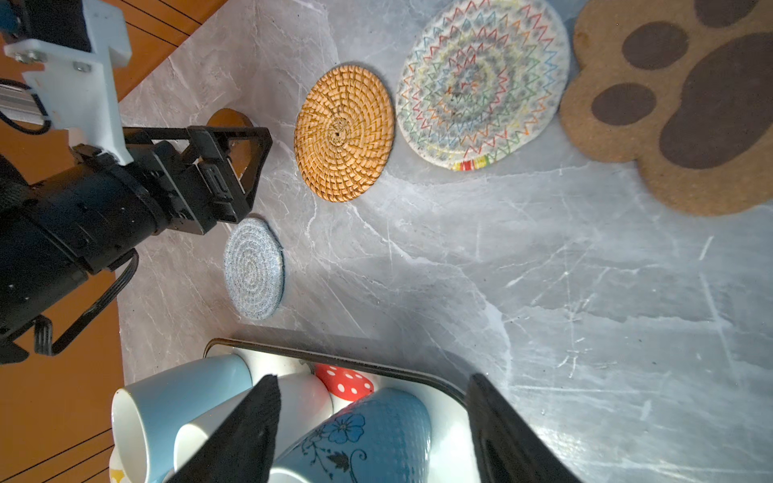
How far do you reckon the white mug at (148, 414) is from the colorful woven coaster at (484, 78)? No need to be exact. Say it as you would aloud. three hundred fifty-eight millimetres
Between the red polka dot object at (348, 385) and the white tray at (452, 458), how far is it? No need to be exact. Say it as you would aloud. ninety-six millimetres
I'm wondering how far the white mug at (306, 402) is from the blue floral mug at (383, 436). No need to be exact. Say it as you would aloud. ninety-nine millimetres
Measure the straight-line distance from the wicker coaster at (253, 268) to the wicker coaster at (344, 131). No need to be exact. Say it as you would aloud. one hundred eighty-one millimetres
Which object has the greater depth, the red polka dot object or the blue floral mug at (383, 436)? the red polka dot object
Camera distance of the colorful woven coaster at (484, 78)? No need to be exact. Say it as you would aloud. one hundred seventy-two millimetres
